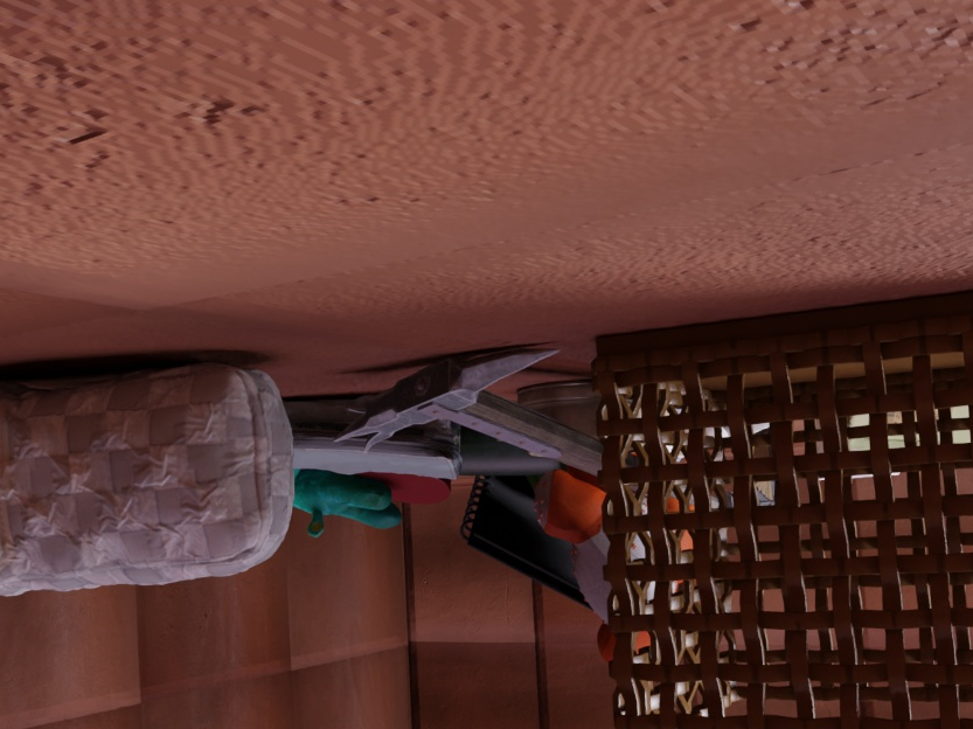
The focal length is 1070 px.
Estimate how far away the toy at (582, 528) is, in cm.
81.7
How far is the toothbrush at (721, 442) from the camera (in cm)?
91.1
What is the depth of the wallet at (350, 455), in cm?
74.7
